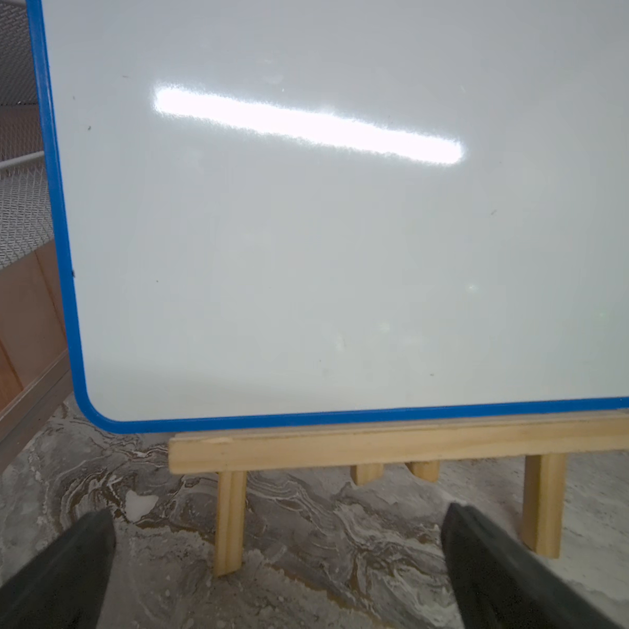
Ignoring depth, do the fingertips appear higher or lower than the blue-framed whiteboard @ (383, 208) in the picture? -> The fingertips are lower in the picture.
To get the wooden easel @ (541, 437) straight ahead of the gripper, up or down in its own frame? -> Go down.
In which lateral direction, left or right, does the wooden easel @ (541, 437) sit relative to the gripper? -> Right, as far as I can tell.
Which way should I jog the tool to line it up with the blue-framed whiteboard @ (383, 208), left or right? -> Right!
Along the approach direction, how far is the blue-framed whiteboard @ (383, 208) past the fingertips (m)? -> 0.074 m or so.
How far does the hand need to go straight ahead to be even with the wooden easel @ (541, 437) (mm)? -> Around 51 mm forward.
